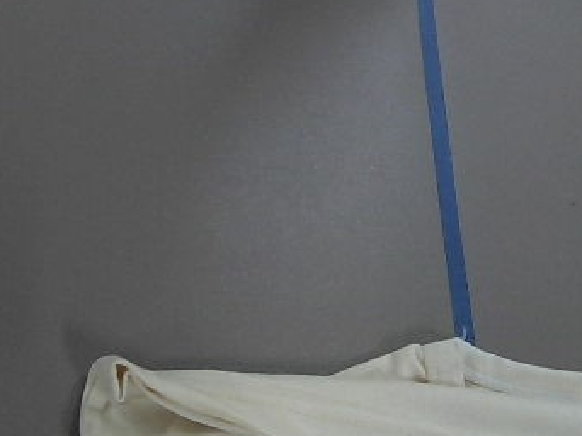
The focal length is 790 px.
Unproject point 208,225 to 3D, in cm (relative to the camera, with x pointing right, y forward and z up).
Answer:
(-3.6, 34.3, -0.3)

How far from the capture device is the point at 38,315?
1.002 feet

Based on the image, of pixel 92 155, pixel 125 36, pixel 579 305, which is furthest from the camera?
pixel 579 305

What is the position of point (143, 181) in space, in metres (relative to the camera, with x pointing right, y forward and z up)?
(-0.064, 0.339, 0.016)

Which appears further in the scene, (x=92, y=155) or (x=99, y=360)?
(x=92, y=155)

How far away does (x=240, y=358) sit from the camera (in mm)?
329

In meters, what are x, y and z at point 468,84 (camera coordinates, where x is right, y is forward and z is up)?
(0.093, 0.419, 0.070)

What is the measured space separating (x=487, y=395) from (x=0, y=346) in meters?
0.21

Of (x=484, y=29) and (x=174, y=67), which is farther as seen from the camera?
(x=484, y=29)

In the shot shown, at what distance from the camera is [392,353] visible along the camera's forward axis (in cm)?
34.8

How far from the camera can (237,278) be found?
1.113 ft

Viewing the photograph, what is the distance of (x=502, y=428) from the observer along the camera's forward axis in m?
0.35

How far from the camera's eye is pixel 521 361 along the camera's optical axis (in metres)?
0.37

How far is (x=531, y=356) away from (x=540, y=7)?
20.2cm

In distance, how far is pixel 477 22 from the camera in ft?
1.43

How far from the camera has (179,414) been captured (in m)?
0.31

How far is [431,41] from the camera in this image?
16.55 inches

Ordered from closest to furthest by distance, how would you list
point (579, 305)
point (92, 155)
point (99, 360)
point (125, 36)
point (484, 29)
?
point (99, 360) < point (92, 155) < point (125, 36) < point (579, 305) < point (484, 29)

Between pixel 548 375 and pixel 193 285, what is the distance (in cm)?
17.2

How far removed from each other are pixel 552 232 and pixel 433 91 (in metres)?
0.09

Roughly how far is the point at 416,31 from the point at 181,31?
12.7 cm

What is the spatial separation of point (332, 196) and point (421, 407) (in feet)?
0.33

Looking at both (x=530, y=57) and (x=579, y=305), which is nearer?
(x=579, y=305)
